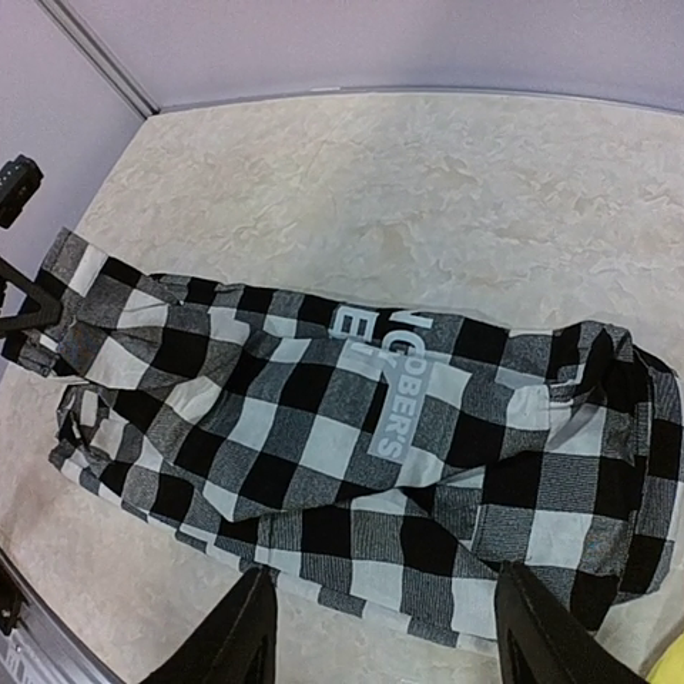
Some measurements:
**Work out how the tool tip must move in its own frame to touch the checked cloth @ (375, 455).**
Left 0.3 cm, down 12.3 cm, forward 20.4 cm

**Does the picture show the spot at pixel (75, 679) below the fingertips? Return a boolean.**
True

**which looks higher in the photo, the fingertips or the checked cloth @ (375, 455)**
The checked cloth @ (375, 455)

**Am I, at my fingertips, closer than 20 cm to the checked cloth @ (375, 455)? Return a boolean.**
False

